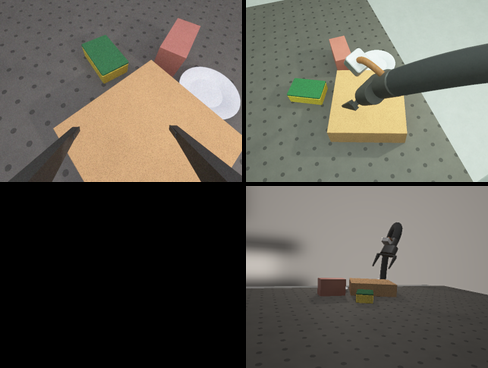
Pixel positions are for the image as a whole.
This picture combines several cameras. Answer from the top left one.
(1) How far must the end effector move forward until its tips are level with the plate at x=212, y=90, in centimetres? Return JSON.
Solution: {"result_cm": 18.9}
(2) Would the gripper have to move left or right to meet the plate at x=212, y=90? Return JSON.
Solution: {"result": "right"}
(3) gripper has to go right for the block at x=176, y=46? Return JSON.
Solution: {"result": true}
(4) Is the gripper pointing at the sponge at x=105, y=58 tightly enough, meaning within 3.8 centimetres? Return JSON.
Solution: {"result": false}
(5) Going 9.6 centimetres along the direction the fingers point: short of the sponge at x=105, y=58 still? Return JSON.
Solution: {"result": true}
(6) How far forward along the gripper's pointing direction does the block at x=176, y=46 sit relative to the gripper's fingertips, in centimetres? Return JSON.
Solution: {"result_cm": 16.9}
